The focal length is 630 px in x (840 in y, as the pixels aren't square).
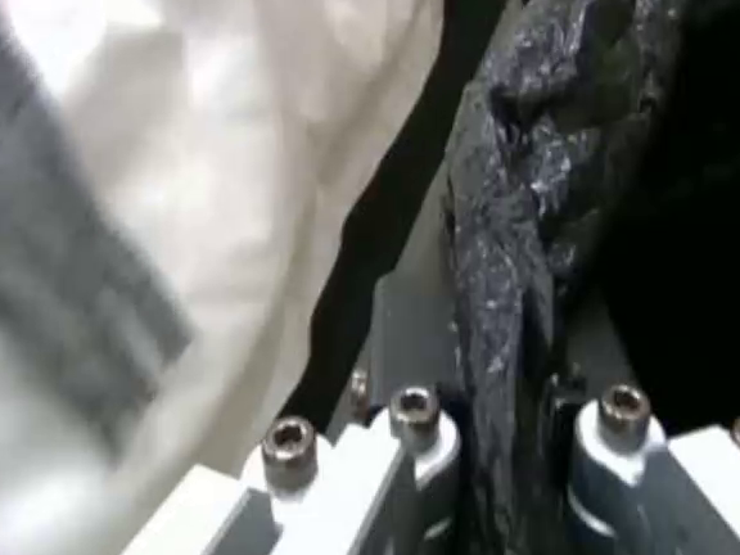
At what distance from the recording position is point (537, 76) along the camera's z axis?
0.11 metres

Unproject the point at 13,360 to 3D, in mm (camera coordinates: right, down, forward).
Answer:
(-130, 23, 239)

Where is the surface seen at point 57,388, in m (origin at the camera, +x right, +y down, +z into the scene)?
(-0.118, 0.032, 0.248)

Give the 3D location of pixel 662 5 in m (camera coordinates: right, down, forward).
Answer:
(0.055, -0.038, 0.112)

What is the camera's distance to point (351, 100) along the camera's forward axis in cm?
43.3

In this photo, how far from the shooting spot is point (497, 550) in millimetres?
89

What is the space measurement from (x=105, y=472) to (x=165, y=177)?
0.334 ft

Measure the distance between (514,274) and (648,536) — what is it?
35 millimetres

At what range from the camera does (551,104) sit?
111 mm

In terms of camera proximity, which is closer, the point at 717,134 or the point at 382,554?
the point at 382,554

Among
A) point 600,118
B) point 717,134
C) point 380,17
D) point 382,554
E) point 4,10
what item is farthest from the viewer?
point 380,17

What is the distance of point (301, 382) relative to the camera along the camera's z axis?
418mm

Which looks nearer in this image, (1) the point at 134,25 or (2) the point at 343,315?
(1) the point at 134,25

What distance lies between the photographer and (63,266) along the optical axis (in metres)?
0.25

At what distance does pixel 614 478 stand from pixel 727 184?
0.309 ft

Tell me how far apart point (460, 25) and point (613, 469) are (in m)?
0.67

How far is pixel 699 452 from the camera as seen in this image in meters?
0.08

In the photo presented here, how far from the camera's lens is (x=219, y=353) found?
308 millimetres

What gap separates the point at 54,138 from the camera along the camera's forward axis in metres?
0.25

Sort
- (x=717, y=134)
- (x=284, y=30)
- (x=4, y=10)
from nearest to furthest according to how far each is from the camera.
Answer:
(x=717, y=134), (x=4, y=10), (x=284, y=30)

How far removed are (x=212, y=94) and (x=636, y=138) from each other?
25.6 centimetres

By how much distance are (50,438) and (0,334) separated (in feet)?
0.11
